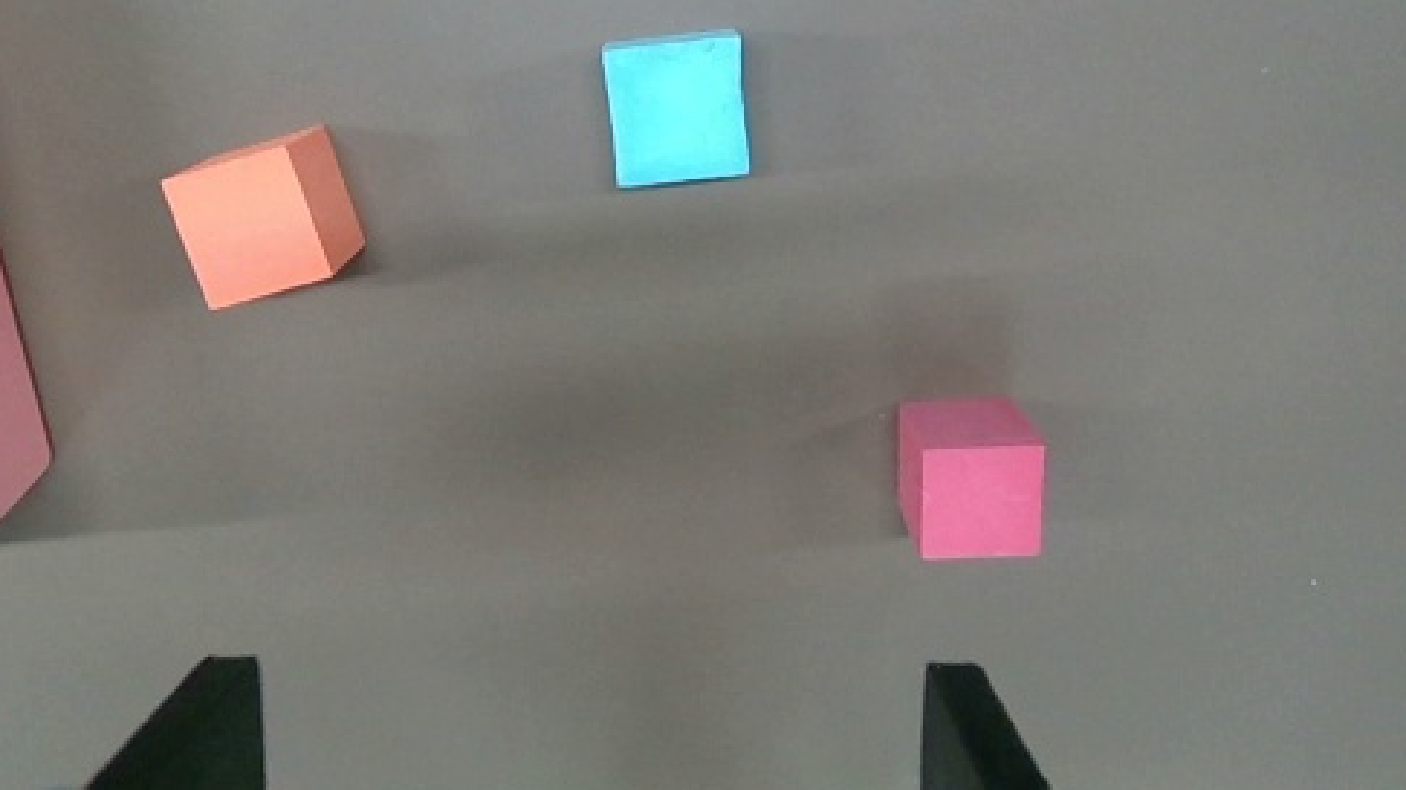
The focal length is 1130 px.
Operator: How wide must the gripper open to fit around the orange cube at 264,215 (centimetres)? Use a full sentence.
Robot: The true width of the orange cube at 264,215 is 7.7 centimetres.
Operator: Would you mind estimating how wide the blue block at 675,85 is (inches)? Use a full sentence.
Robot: From the image, the width of the blue block at 675,85 is estimated at 2.2 inches.
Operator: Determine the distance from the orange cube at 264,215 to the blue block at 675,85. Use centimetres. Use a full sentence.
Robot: The distance from the orange cube at 264,215 to the blue block at 675,85 is 18.9 centimetres.
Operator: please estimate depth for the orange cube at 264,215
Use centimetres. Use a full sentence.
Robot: The depth of the orange cube at 264,215 is 49.2 centimetres.
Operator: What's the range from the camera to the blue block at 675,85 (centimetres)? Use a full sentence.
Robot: The depth of the blue block at 675,85 is 47.8 centimetres.
